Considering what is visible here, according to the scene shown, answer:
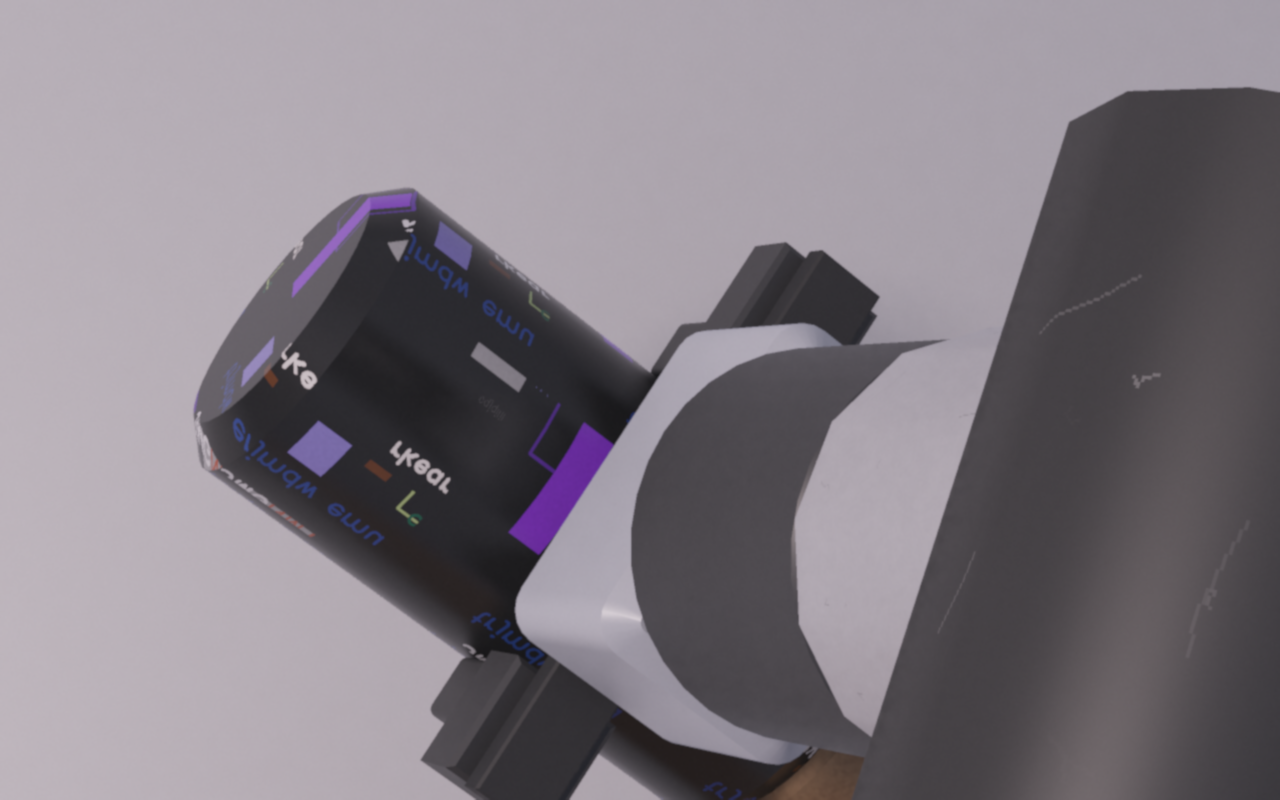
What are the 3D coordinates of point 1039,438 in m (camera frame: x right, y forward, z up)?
(0.045, 0.359, -0.004)

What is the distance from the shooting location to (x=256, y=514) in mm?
722

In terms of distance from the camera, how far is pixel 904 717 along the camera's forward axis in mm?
364

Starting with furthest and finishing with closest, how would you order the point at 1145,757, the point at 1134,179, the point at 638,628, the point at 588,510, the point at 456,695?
the point at 456,695
the point at 588,510
the point at 638,628
the point at 1134,179
the point at 1145,757

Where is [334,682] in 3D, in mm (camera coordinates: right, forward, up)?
(-68, 716, -63)

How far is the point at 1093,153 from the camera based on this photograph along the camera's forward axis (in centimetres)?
37.4

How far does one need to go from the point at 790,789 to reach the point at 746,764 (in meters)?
0.01

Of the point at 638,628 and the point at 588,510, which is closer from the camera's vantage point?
the point at 638,628

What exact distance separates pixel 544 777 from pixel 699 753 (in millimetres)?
50

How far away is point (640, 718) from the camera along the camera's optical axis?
0.53 metres

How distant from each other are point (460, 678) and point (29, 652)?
17.8cm

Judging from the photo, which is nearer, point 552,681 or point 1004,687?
point 1004,687

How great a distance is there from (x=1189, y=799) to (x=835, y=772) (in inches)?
9.78

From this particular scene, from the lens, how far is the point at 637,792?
0.71m

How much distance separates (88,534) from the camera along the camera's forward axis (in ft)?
2.37

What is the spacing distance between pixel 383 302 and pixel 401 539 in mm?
42

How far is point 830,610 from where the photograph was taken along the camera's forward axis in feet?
1.38

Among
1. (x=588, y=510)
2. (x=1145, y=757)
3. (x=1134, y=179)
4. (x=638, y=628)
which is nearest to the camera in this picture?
(x=1145, y=757)

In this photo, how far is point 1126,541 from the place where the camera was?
1.131ft

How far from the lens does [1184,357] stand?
0.35 metres

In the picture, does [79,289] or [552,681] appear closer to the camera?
[552,681]

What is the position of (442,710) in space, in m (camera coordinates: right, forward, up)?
(-0.035, 0.569, -0.055)
